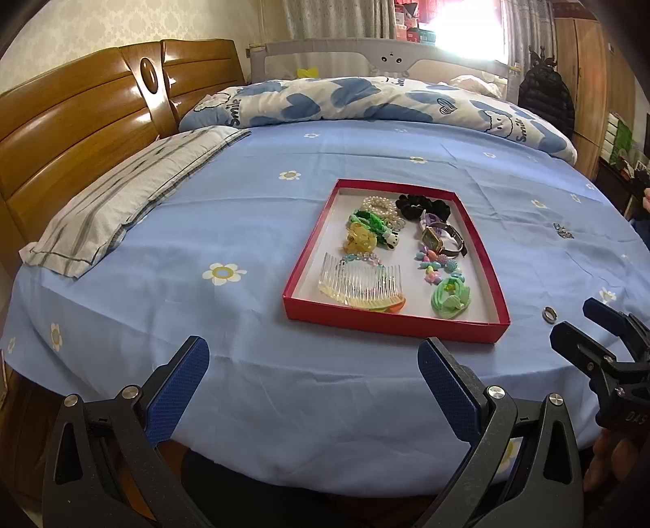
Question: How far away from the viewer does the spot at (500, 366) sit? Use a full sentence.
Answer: The distance from the camera to the spot at (500, 366) is 0.168 meters.

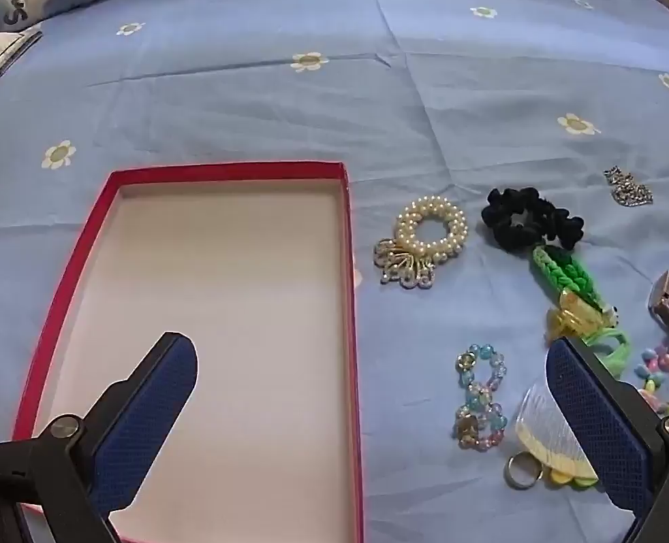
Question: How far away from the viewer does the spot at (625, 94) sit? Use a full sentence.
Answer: The distance from the camera to the spot at (625, 94) is 0.450 meters.

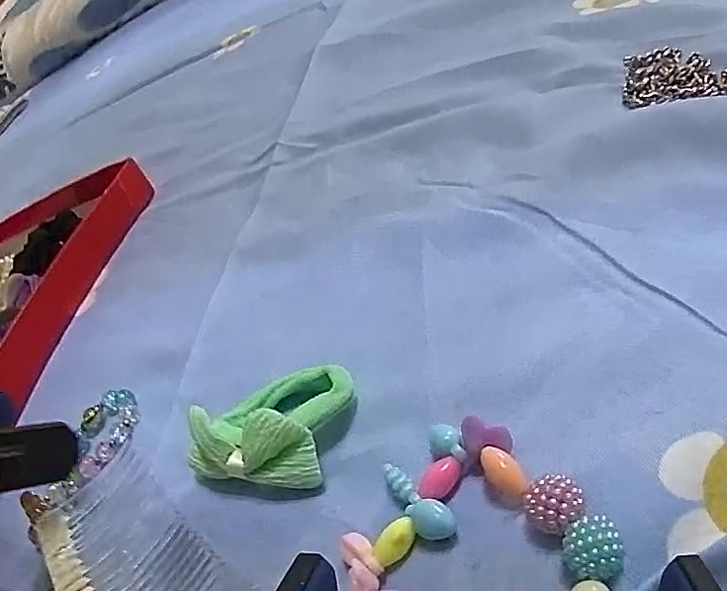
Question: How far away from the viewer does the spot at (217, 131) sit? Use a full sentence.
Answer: The distance from the camera to the spot at (217, 131) is 0.378 meters.

